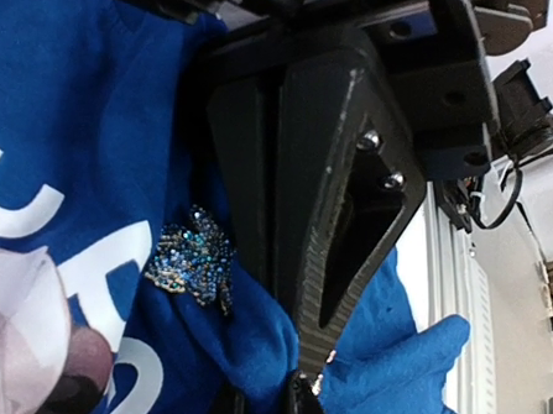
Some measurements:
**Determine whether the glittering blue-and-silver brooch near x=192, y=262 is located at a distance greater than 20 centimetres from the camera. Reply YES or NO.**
NO

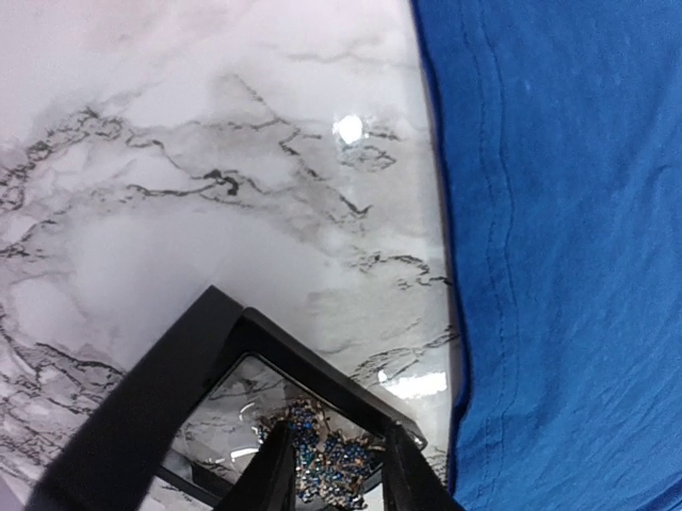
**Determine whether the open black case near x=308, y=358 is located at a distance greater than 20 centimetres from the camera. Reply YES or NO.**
NO

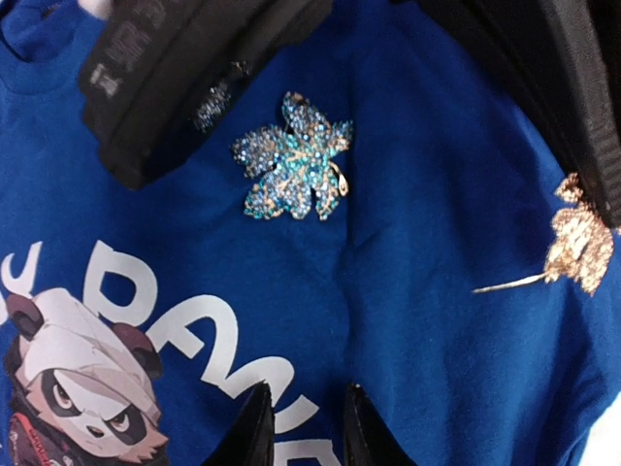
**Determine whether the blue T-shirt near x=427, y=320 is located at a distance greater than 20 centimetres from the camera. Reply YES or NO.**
NO

